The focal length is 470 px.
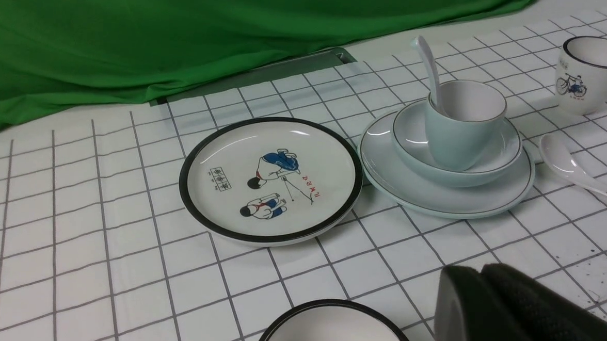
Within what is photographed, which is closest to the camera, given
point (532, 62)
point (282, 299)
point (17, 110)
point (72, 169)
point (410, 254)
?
point (282, 299)

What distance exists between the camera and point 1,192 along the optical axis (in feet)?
1.64

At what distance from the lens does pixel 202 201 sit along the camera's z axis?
469 millimetres

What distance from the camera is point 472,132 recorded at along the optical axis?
44.2 centimetres

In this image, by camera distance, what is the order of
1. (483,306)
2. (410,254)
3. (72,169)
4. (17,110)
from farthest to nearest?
(17,110) > (72,169) > (410,254) > (483,306)

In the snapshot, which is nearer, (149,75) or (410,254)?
(410,254)

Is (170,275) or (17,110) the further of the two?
(17,110)

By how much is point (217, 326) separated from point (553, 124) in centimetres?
45.8

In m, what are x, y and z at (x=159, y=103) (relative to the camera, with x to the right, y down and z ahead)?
(-0.190, -0.088, 0.616)

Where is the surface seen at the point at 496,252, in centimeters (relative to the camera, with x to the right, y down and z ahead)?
(17.8, 7.6, 43.3)

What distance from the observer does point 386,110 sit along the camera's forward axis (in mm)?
601

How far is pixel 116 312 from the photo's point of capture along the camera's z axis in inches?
15.35

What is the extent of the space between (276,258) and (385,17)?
46.3 centimetres

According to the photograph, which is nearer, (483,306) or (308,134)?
(483,306)

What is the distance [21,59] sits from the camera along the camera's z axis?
0.56m

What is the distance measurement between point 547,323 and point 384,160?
1.391 feet

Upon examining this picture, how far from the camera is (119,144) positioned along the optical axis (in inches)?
21.89

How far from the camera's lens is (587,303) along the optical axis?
0.39m

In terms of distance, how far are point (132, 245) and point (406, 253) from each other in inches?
10.19

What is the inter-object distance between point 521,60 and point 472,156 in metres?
0.29

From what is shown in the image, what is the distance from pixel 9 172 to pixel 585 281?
59.4 centimetres

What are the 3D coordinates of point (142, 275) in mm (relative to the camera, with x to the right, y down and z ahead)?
(-145, 95, 417)

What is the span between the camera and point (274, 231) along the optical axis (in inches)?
17.53
